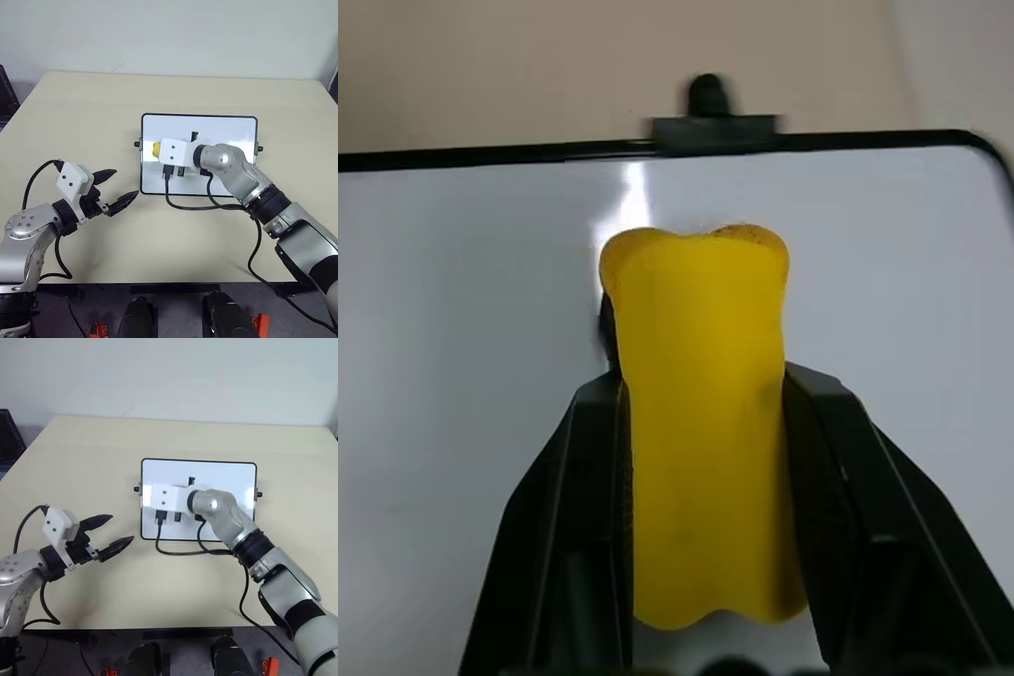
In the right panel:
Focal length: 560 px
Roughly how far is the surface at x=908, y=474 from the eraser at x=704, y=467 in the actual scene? Looks like 1.2 inches.
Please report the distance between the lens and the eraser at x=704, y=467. The camera is 3.5 inches from the eraser at x=704, y=467.
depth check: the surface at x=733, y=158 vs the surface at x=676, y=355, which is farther Looks like the surface at x=733, y=158.
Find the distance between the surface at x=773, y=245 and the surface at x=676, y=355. Close to 1.2 inches.
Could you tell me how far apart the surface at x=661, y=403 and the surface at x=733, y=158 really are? Estimated: 2.5 inches.
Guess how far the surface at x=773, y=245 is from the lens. Looks like 4.1 inches.
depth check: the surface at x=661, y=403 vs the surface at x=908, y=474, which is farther I think the surface at x=661, y=403.
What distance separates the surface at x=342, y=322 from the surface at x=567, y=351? I'd say 1.7 inches.
